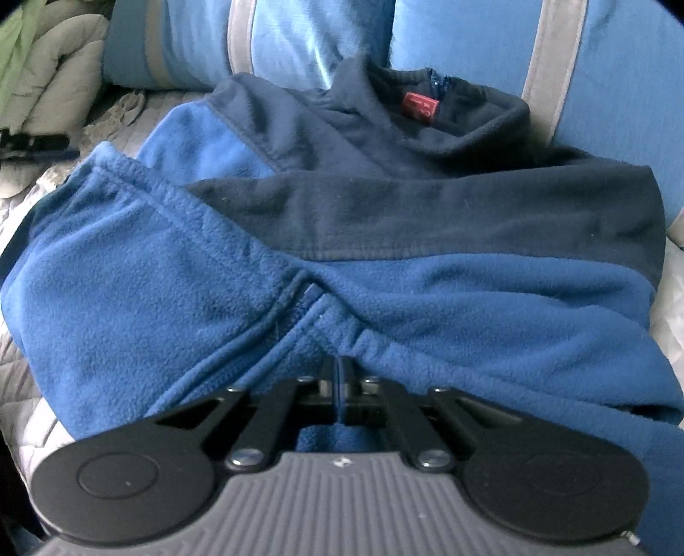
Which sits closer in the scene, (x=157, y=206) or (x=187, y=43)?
(x=157, y=206)

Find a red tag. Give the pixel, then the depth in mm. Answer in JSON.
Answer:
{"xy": [420, 106], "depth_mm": 259}

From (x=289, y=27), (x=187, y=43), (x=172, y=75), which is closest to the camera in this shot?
(x=289, y=27)

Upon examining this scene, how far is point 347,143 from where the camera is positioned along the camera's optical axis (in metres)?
0.243

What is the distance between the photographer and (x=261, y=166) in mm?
236

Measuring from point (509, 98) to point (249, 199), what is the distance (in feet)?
0.788

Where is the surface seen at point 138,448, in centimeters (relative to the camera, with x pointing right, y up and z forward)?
(-4.3, -3.4, 5.1)

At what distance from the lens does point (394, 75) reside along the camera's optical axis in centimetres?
27.5

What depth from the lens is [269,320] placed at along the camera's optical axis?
13.9 centimetres

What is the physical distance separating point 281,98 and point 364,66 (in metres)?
0.091

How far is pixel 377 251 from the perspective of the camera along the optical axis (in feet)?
0.569

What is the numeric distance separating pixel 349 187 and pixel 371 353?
0.119 meters

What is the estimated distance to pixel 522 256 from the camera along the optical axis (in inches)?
6.22

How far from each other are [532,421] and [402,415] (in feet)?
0.110

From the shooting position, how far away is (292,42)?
0.300 meters

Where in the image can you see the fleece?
[299,265]

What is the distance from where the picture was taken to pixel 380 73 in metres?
0.263

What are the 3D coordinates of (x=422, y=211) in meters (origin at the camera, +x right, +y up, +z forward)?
(0.052, 0.050, 0.198)

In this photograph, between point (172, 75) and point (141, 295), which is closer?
point (141, 295)

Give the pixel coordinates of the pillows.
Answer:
(620, 86)
